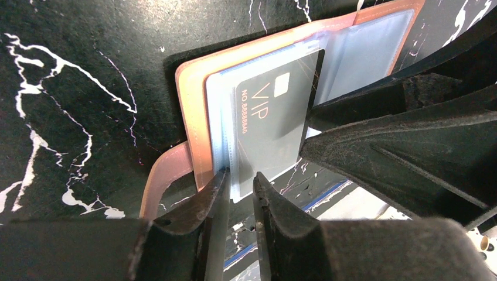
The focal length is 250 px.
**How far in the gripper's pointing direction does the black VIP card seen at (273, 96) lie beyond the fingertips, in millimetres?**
16 mm

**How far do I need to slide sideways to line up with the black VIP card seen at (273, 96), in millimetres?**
17 mm right

